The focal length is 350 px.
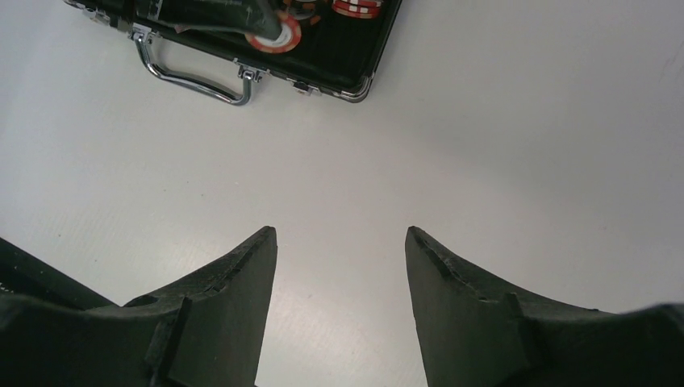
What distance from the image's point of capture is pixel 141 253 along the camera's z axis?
1.085ft

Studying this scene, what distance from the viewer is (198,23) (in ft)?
0.705

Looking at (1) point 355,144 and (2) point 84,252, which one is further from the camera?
(2) point 84,252

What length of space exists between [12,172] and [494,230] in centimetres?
46.4

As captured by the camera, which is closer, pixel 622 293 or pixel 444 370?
pixel 444 370

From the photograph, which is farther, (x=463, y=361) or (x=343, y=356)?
(x=343, y=356)

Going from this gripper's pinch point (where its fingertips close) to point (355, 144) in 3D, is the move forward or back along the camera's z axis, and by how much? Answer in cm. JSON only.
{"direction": "forward", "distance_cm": 16.2}

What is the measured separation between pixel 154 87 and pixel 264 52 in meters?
0.123

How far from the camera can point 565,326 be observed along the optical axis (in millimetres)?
44

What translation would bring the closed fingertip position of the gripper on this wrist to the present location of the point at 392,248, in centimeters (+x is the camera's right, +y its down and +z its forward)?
(4.4, 3.2, 16.1)

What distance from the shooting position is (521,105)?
0.980 ft

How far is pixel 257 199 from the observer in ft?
1.050

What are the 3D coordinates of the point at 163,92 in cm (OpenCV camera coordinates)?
(-17.2, -9.6, 32.6)

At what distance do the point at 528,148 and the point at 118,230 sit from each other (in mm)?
385

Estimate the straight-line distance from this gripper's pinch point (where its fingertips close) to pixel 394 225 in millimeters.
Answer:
167

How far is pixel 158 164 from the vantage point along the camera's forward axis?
0.328 metres

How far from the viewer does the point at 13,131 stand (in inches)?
13.38

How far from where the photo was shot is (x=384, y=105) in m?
0.309

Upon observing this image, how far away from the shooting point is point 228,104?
321 millimetres

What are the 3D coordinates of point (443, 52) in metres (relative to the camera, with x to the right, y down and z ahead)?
(0.086, -0.124, 0.304)

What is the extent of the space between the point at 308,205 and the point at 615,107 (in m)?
0.277

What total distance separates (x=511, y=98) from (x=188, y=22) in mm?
257

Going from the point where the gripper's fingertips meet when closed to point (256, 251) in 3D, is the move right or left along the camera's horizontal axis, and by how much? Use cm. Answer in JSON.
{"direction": "left", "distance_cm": 2.7}

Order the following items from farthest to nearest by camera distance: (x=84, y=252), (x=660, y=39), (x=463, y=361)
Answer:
(x=84, y=252) > (x=660, y=39) > (x=463, y=361)

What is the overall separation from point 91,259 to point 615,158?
488 millimetres

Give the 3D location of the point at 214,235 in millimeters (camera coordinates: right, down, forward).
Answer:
(-122, 39, 324)

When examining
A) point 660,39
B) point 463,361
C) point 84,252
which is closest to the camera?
point 463,361
